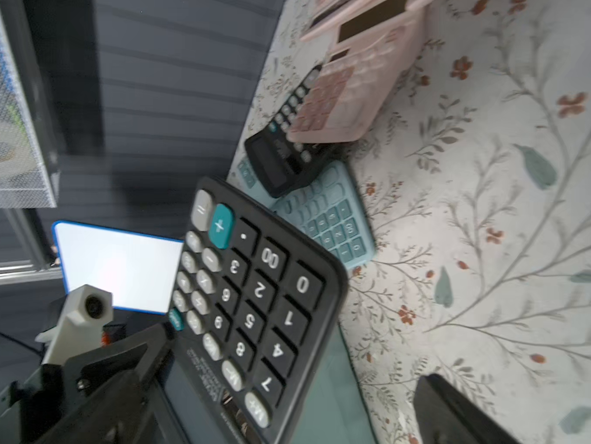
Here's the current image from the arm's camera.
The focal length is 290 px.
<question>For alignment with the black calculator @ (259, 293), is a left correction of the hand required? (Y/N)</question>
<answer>Y</answer>
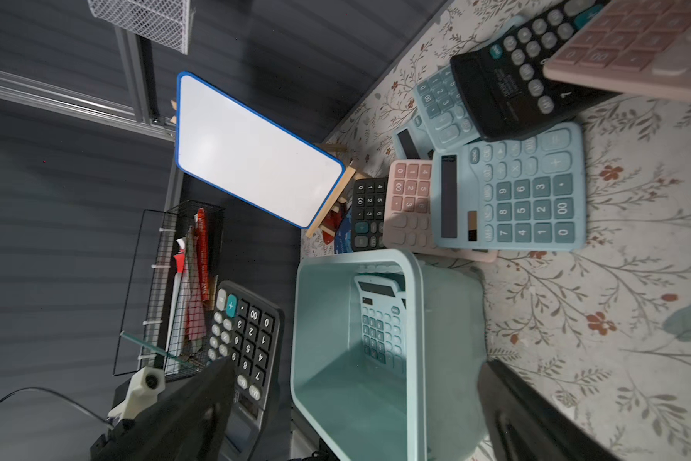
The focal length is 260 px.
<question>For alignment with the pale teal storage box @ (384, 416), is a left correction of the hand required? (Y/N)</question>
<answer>N</answer>
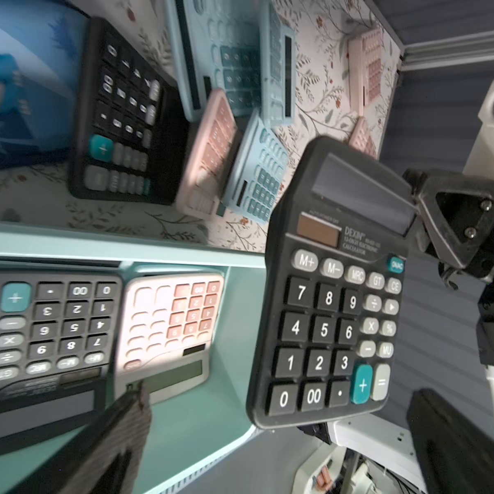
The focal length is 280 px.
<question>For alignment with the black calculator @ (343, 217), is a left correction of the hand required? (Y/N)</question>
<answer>N</answer>
